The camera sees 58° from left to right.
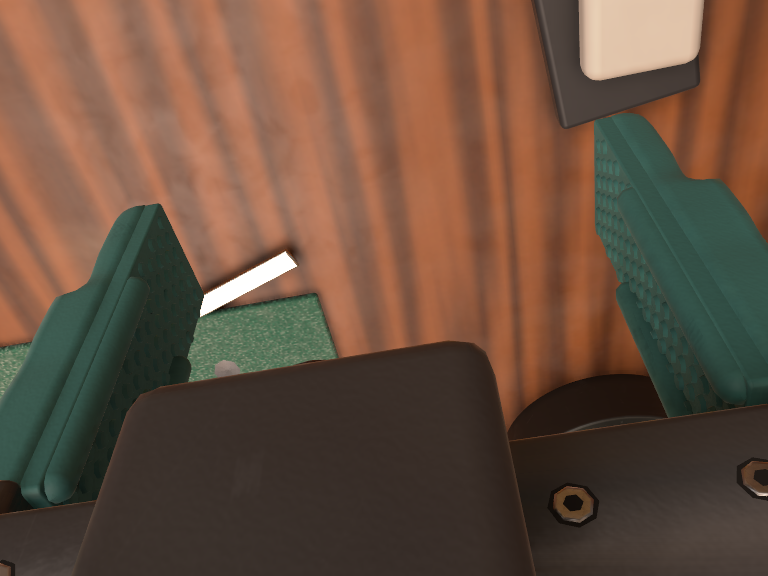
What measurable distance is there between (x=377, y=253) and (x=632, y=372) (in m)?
0.241

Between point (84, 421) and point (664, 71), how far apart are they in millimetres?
370

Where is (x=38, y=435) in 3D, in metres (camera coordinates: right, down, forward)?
(-0.052, 0.022, 0.103)

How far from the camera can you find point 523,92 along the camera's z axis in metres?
0.407

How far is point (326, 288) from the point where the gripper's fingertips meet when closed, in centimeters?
34.2

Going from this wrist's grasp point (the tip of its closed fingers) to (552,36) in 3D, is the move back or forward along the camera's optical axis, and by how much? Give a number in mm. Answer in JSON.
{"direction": "forward", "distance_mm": 211}

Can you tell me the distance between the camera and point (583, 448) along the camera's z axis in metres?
0.071

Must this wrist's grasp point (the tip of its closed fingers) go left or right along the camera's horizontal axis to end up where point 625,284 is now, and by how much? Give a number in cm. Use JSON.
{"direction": "right", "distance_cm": 4.8}

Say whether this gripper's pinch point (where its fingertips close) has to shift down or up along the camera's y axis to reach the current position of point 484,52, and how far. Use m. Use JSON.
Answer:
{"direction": "up", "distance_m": 0.117}

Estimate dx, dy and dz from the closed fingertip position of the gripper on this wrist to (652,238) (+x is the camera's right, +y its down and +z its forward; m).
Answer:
(0.044, 0.009, -0.046)

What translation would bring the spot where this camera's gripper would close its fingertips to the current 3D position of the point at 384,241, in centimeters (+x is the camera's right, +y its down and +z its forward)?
(0.1, -1.5, 31.4)

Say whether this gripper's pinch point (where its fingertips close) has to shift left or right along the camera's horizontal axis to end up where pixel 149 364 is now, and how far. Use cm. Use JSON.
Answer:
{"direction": "left", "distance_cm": 4.6}

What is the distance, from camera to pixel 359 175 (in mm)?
439

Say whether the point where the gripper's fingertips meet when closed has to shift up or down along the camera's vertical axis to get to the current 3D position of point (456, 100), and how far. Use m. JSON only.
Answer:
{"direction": "up", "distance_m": 0.094}

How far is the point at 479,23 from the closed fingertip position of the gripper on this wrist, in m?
0.264

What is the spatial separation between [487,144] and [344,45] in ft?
0.349

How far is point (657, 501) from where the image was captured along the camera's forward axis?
6.5 centimetres

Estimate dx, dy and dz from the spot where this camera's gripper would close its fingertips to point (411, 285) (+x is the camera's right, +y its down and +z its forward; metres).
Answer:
(0.020, 0.015, 0.339)

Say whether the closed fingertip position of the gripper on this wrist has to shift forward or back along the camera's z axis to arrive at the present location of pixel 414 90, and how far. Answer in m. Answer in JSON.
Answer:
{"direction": "forward", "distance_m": 0.247}

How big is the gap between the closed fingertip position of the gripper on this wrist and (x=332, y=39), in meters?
0.259
